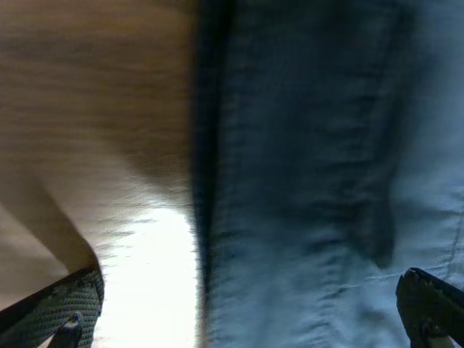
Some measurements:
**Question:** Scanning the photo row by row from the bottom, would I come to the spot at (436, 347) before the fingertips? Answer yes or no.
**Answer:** yes

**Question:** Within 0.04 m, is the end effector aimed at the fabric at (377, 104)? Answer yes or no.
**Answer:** no

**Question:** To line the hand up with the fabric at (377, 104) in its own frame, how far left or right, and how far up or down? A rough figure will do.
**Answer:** 4 cm right / 5 cm up

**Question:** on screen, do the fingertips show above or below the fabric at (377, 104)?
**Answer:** below

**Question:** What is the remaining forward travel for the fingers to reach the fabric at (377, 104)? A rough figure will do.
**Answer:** 3 cm

